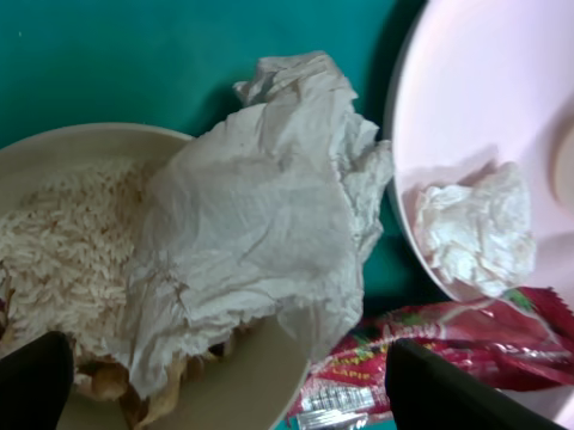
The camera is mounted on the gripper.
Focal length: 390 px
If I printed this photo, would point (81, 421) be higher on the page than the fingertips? No.
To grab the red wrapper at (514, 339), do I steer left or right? That's right.
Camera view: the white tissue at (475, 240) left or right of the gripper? From what I can see, right.
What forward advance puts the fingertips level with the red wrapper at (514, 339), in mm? About 45 mm, forward only.
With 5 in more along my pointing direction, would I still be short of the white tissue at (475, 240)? No
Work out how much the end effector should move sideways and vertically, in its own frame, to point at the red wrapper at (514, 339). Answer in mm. Shift 113 mm right and 40 mm down.
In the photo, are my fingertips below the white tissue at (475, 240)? Yes.
